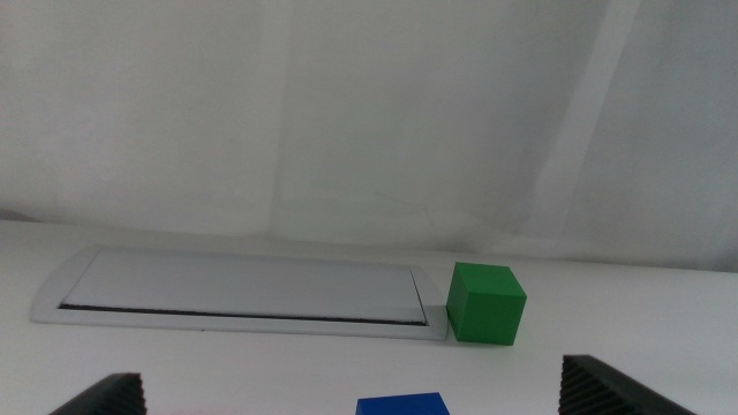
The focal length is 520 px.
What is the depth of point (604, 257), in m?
0.637
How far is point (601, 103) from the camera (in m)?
0.545
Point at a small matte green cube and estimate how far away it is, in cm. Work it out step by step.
Pixel: (486, 303)
Edges: (482, 341), (489, 266)
Apparent size = √((489 - 482)² + (341 - 266)²) = 75 px
Real size ≈ 6.5 cm
Depth = focal length × real size / apparent size = 520 × 6.5 / 75 = 45.1 cm
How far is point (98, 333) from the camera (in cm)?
38.7
